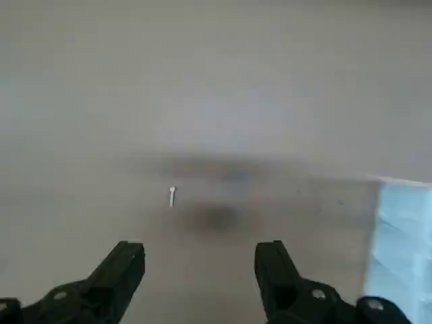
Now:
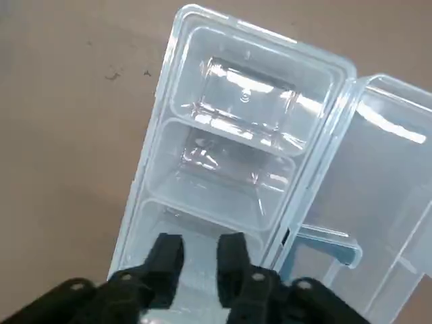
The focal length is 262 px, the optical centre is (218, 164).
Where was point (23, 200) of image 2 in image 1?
[257, 314]
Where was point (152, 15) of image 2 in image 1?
[339, 167]
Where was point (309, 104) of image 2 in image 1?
out of view
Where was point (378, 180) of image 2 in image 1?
out of view
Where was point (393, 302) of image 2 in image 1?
out of view
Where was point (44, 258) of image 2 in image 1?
out of view
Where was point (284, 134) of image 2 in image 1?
out of view
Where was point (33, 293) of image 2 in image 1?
out of view
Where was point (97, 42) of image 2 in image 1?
[303, 191]
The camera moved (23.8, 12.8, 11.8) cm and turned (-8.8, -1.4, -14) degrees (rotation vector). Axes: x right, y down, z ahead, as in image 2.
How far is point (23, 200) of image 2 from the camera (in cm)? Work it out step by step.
Same point in image 1: (257, 314)
Lens distortion: small
Corrected for the turn = (257, 314) rotated by (8.8, 1.4, 14) degrees = (230, 270)
Disparity in x = 230 - 23 = 207 px
Pixels from centre = 230 - 218 = 12 px
Depth = (focal length · move right - pixels from centre · move ahead) / disparity = (262 · 23.8 - 12 · 11.8) / 207 = (6235.6 - 141.6) / 207 = 6094 / 207 = 29.4 cm
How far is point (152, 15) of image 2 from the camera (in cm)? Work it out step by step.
Same point in image 1: (339, 167)
Lens distortion: small
Corrected for the turn = (339, 167) rotated by (8.8, 1.4, 14) degrees = (348, 157)
Disparity in x = 348 - 152 = 196 px
Pixels from centre = 348 - 218 = 130 px
Depth = (focal length · move right - pixels from centre · move ahead) / disparity = (262 · 23.8 - 130 · 11.8) / 196 = (6235.6 - 1534) / 196 = 4701.6 / 196 = 24.0 cm
